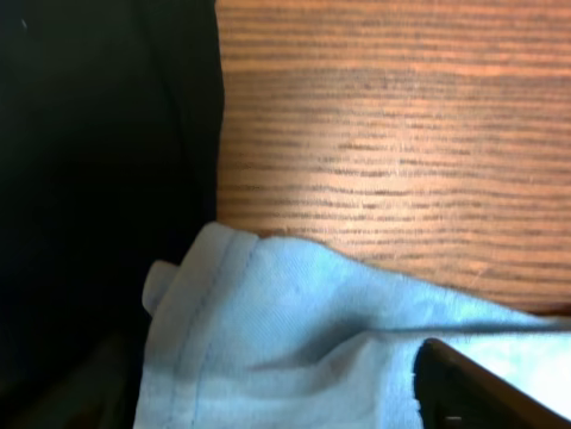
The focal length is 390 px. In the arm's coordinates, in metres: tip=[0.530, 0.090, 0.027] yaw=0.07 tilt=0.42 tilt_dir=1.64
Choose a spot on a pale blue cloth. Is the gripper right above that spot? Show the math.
Pale blue cloth: at (290, 328)
Going straight down, the gripper lands at: (269, 332)
Offset right in the image ≈ 0.006 m
Offset up in the image ≈ 0.001 m
Image right, in the arm's axes = (cos(yaw), sin(yaw)) = (cos(0.07), sin(0.07)) = (0.998, 0.070)
Image up, in the arm's axes = (-sin(yaw), cos(yaw)) = (-0.070, 0.998)
Move = offset right × image right + offset up × image up = 0.006 × (0.998, 0.070) + 0.001 × (-0.070, 0.998) = (0.006, 0.001) m
Target = tip + move = (0.530, 0.090) + (0.006, 0.001) = (0.536, 0.091) m
Length of the move = √(0.006² + 0.001²) = 0.006 m
Lined up (within 0.02 m)? 0.006 < 0.02, so yes
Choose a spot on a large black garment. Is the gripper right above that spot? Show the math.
Large black garment: at (58, 93)
Going straight down, the gripper lands at: (269, 332)
Offset right in the image ≈ -0.063 m
Offset up in the image ≈ 0.068 m
Image right, in the arm's axes = (cos(yaw), sin(yaw)) = (cos(0.07), sin(0.07)) = (0.998, 0.070)
Image up, in the arm's axes = (-sin(yaw), cos(yaw)) = (-0.070, 0.998)
Move = offset right × image right + offset up × image up = -0.063 × (0.998, 0.070) + 0.068 × (-0.070, 0.998) = (-0.068, 0.063) m
Target = tip + move = (0.530, 0.090) + (-0.068, 0.063) = (0.462, 0.153) m
Length of the move = √((-0.068)² + 0.063²) = 0.093 m
Lined up (within 0.02 m)? 0.093 ≥ 0.02, so no
